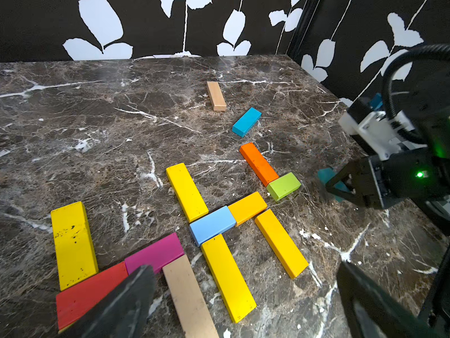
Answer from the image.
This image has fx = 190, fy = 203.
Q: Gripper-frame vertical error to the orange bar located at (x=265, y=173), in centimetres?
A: down 8.3 centimetres
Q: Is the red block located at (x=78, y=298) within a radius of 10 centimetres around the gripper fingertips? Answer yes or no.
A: no
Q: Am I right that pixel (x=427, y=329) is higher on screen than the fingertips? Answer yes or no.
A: no
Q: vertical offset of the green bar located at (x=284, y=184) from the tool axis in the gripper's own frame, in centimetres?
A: down 9.8 centimetres
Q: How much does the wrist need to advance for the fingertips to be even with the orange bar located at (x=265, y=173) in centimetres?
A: roughly 24.1 centimetres
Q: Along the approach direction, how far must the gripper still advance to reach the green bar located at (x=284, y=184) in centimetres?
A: roughly 22.7 centimetres
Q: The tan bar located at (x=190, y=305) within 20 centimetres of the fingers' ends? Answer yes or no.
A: yes
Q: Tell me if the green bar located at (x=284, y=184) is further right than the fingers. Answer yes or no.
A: yes
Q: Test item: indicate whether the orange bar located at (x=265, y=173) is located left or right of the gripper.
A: right
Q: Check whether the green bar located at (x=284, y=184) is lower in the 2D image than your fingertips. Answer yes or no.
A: no
